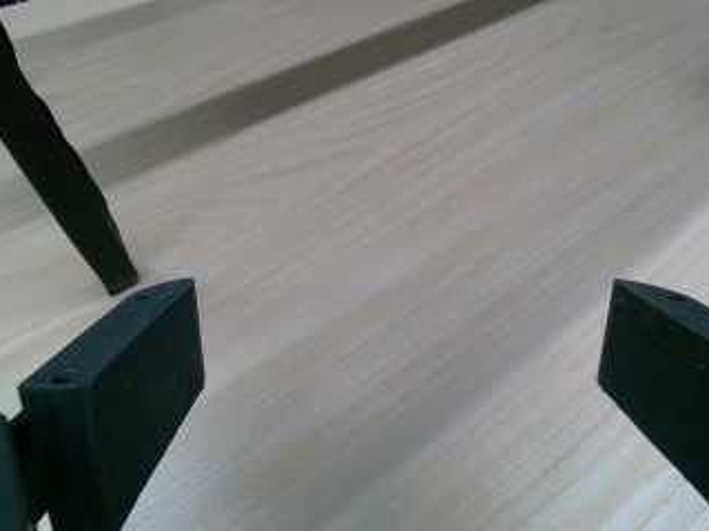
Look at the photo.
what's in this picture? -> a close view of a pale wood-grain surface with two dark gripper fingers at the sides and a long black piece coming in from the upper left.
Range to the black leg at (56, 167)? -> That's 186 millimeters.
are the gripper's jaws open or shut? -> they're open, with a wide gap between them.
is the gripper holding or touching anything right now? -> it's not holding anything
